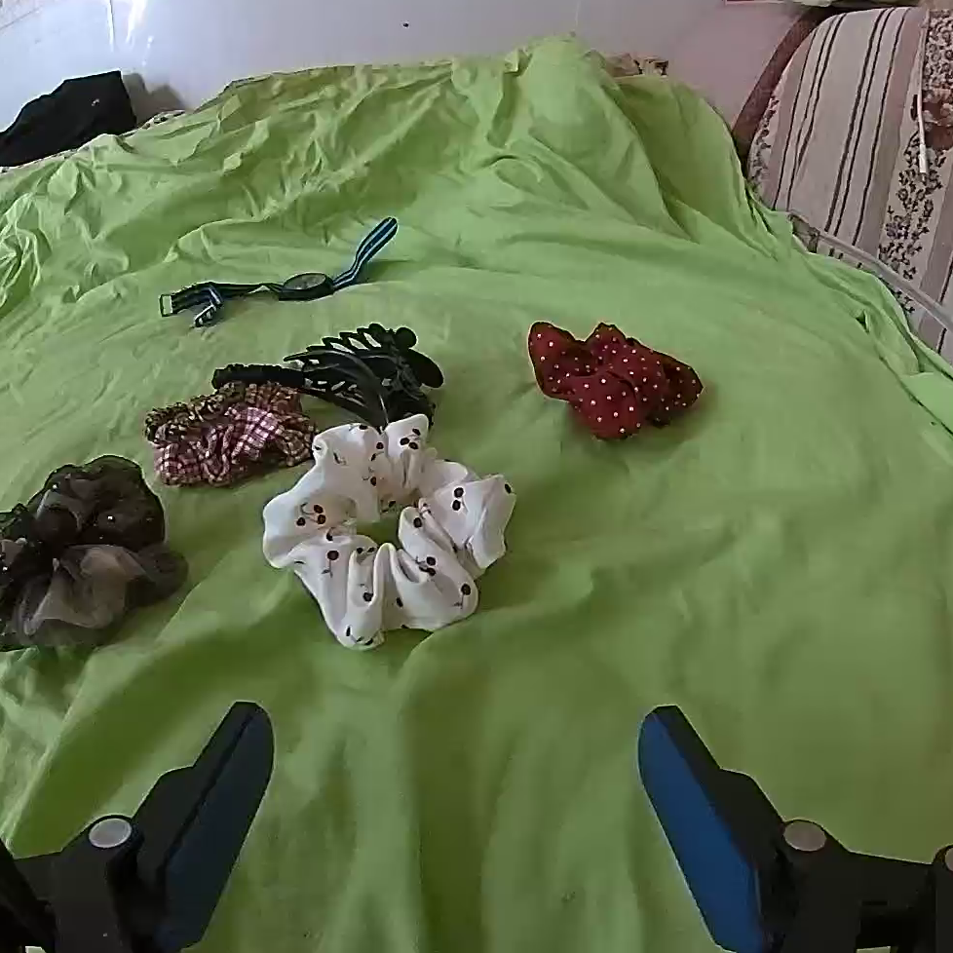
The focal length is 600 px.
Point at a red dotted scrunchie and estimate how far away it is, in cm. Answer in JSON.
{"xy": [613, 380], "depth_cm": 25.6}
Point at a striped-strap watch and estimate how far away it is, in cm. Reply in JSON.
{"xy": [305, 286], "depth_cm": 45.4}
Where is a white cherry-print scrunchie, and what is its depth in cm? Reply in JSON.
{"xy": [391, 529], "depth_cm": 21.7}
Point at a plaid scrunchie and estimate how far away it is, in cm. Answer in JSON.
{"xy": [228, 441], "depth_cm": 27.2}
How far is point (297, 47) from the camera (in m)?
0.614
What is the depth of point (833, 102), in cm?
33.2
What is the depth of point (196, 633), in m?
0.199
